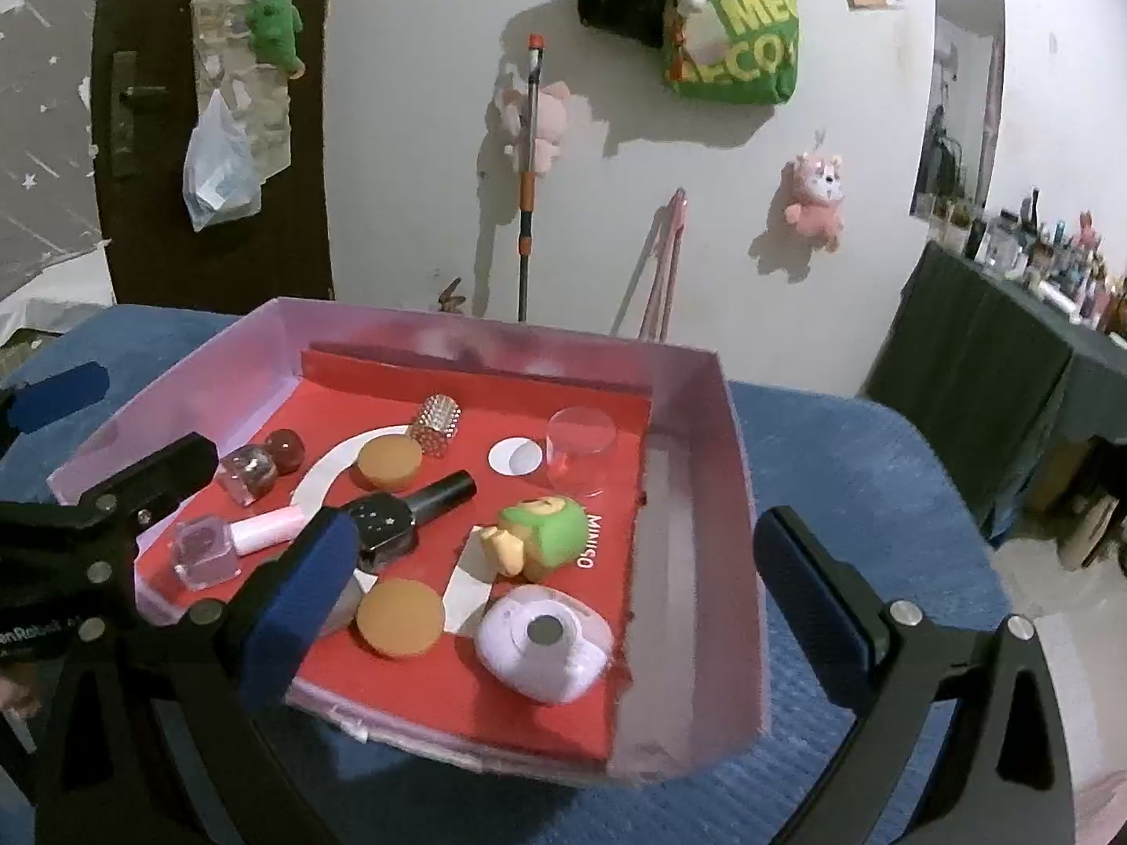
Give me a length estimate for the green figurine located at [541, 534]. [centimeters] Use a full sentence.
The longest side of the green figurine located at [541, 534] is approximately 5 cm.
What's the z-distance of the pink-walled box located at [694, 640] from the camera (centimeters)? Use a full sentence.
In camera coordinates, the pink-walled box located at [694, 640] has a depth of 19 cm.
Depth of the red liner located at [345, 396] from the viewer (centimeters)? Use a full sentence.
The red liner located at [345, 396] has a depth from the camera of 32 cm.
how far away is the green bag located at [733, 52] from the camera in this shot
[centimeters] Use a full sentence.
Looking through the camera, the green bag located at [733, 52] is about 83 cm away.
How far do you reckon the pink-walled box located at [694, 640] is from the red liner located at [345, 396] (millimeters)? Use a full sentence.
As the crow flies, the pink-walled box located at [694, 640] to the red liner located at [345, 396] is 274 mm.
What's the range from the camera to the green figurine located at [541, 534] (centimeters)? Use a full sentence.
From the lens, the green figurine located at [541, 534] is about 19 cm away.
